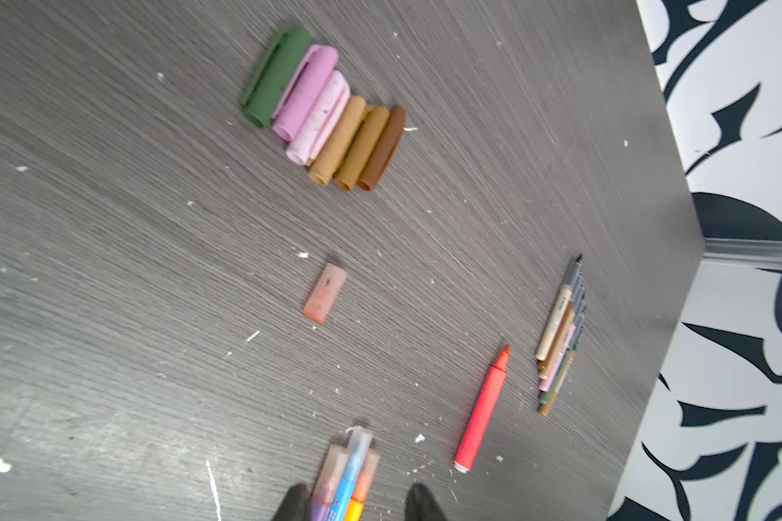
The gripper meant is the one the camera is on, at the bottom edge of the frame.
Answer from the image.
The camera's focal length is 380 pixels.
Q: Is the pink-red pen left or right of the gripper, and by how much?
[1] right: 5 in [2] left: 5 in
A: [1]
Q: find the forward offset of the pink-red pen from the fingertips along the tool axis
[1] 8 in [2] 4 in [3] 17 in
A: [1]
